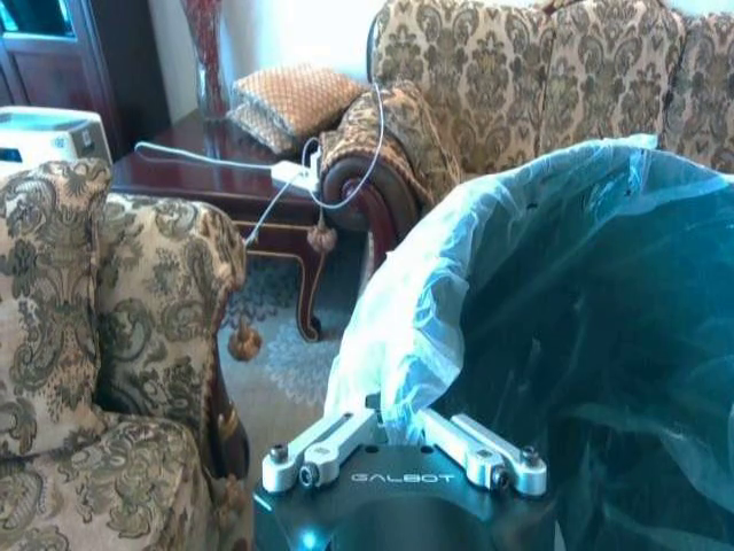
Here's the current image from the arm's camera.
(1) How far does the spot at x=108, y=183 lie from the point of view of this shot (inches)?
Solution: About 28.8 in
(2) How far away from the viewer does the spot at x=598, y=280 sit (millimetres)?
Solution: About 241 mm
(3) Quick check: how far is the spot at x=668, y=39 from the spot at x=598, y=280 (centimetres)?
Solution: About 182.0 cm
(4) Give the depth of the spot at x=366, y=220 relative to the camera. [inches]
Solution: About 48.4 in
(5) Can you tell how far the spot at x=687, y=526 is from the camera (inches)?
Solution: About 9.2 in
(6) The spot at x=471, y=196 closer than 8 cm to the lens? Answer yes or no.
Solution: No
